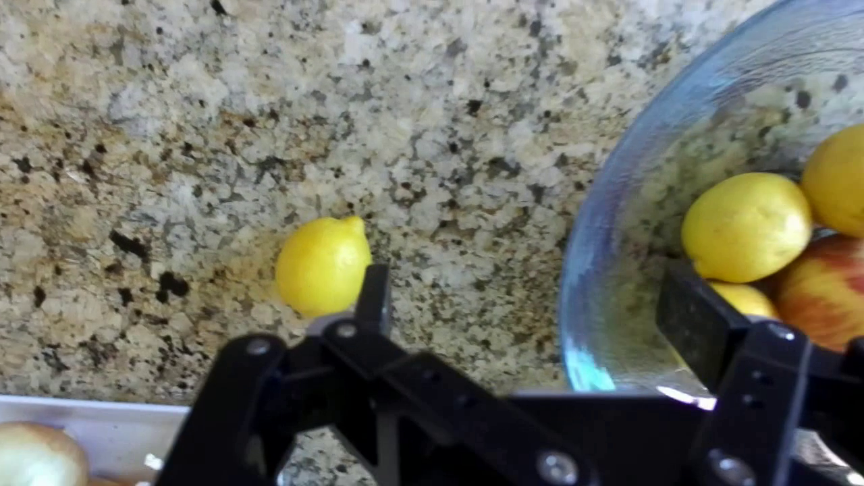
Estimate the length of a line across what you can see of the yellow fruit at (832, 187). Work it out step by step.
True size ≈ 5.1 cm
Opposite edges: (832, 135), (832, 228)
Size in the image = 228 − 135 = 93 px
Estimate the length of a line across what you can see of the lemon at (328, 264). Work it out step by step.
True size ≈ 6.0 cm
Opposite edges: (275, 276), (371, 255)
Size in the image = √((371 − 275)² + (276 − 255)²) = 98 px
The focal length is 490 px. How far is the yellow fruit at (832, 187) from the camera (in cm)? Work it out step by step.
Distance = focal length × true size ÷ size in the image = 490 × 5.1 ÷ 93 = 26.9 cm
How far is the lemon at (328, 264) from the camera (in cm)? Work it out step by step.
Distance = focal length × true size ÷ size in the image = 490 × 6.0 ÷ 98 = 30.0 cm
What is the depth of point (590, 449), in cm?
8.4
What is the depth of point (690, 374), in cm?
36.0
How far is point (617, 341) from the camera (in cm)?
35.4
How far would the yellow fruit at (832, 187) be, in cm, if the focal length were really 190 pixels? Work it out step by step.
Distance = focal length × true size ÷ size in the image = 190 × 5.1 ÷ 93 = 10.4 cm
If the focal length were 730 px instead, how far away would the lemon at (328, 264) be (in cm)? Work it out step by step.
Distance = focal length × true size ÷ size in the image = 730 × 6.0 ÷ 98 = 44.7 cm
